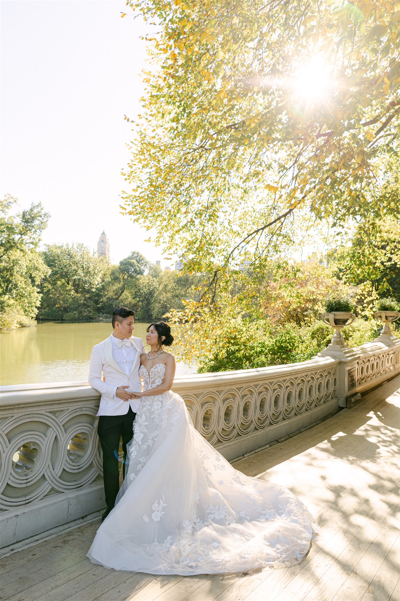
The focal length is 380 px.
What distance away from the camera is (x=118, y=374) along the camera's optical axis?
125 inches

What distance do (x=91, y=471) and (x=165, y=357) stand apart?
114 cm

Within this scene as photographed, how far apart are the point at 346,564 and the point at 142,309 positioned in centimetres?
4384

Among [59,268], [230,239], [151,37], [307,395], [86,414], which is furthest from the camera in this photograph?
[59,268]

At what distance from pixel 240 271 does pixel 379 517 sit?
6538 millimetres

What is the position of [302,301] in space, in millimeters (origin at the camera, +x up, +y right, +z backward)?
(-32, 4481, -16375)

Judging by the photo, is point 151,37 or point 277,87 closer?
point 277,87

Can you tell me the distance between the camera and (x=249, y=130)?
6430 mm

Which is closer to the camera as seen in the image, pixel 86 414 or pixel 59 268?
pixel 86 414

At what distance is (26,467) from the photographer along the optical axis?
2848 millimetres

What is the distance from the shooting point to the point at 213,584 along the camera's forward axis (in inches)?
92.3

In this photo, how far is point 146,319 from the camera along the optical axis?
44125 millimetres

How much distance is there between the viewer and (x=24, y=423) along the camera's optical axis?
9.12ft

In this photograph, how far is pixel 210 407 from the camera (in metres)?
4.21

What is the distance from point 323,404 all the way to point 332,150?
4.34m

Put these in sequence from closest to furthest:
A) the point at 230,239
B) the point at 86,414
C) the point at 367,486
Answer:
the point at 86,414, the point at 367,486, the point at 230,239

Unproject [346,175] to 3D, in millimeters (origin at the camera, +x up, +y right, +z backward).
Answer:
(2286, 2686, -6891)

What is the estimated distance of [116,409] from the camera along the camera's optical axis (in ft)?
10.1

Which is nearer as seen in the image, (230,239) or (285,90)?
(285,90)

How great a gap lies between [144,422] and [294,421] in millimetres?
3409

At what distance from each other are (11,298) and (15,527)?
3246 centimetres

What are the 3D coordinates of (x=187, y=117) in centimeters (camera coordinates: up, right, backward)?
(391, -26, -806)

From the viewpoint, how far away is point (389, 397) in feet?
27.9
